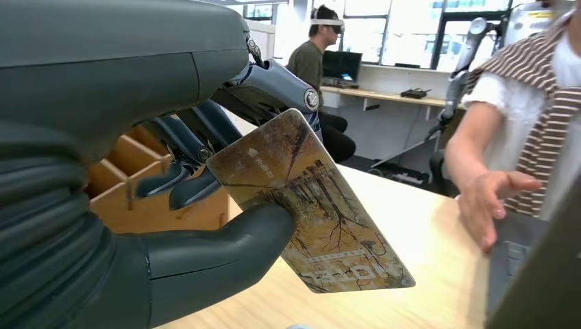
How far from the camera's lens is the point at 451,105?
172.9 cm

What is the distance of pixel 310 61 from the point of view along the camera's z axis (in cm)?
200.5

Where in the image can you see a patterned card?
[311, 210]

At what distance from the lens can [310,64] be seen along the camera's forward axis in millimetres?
2007

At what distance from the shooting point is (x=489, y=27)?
5.087ft
